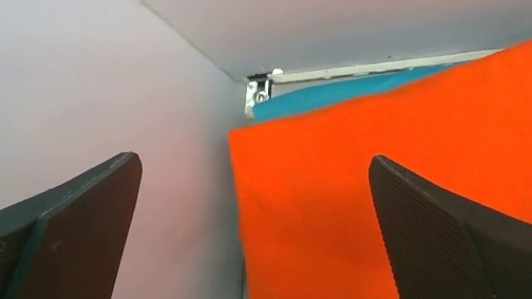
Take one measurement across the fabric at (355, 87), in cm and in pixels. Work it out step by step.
Physical span ≈ 13.7 cm
Edges: (255, 113), (442, 65)
Span in pixels = √((442 - 255)² + (113 - 65)²) = 193 px
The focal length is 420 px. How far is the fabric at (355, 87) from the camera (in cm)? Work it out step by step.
Depth = focal length · physical span / span in pixels = 420 · 13.7 / 193 = 29.8 cm
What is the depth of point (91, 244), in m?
0.11
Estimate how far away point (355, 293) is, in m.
0.24
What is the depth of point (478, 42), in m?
0.27
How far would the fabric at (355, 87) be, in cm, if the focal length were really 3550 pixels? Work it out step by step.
Depth = focal length · physical span / span in pixels = 3550 · 13.7 / 193 = 252.0 cm
